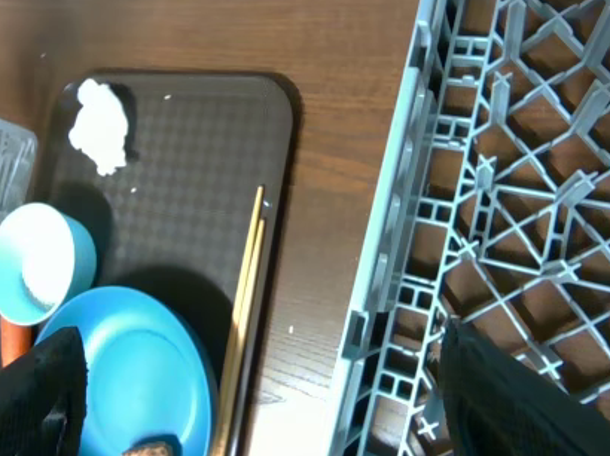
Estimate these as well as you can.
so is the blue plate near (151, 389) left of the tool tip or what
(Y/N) Y
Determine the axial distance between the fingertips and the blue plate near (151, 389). Still 257 millimetres.
